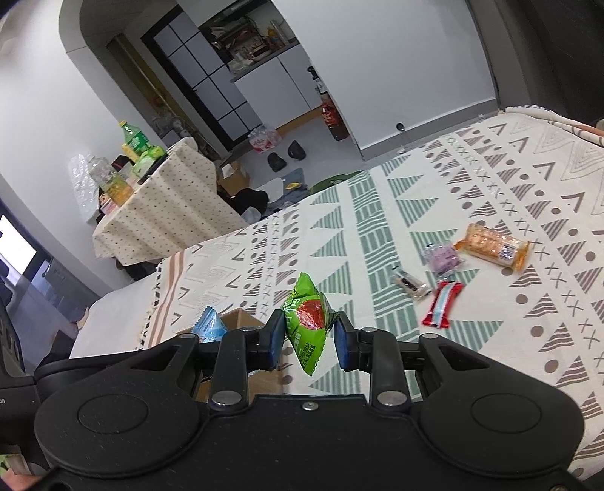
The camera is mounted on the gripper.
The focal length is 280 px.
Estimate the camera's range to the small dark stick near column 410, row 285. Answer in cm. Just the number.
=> 35.1
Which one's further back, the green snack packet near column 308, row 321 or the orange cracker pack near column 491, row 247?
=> orange cracker pack
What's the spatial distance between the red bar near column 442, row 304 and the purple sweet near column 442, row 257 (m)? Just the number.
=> 0.071
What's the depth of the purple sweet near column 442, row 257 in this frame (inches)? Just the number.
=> 13.7
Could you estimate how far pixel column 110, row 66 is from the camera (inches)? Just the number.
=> 82.2
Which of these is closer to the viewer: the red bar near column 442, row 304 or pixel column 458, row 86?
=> red bar near column 442, row 304
